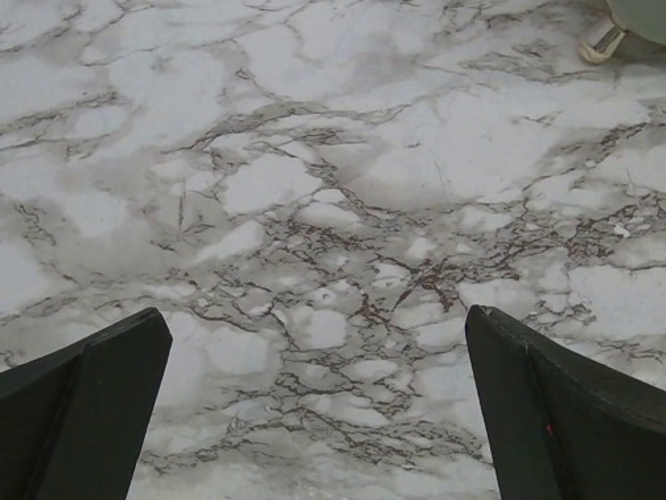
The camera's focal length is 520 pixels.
- Report the depth value at the point at (287, 87).
- Roughly 13.6 in
- I'd like to know the distance between the point at (542, 292) and the point at (608, 244).
- Roughly 2.0 in
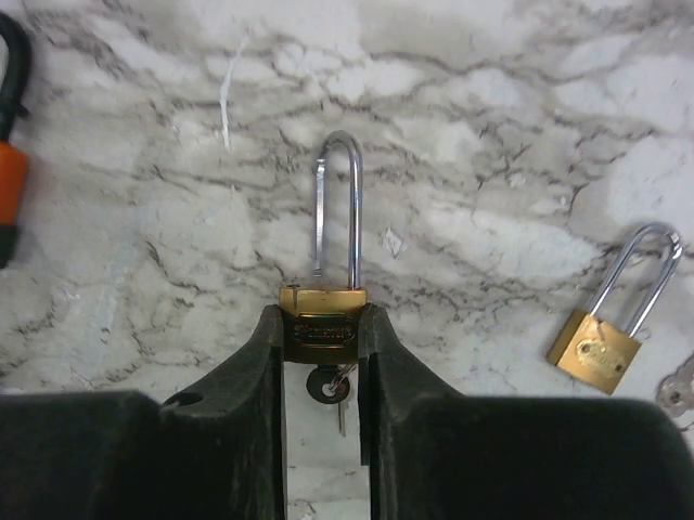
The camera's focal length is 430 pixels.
- Report the depth value at the point at (423, 194).
- Roughly 6.6 in
- I'd like to know the distance between the point at (423, 194) and the point at (221, 366).
- Roughly 4.1 in
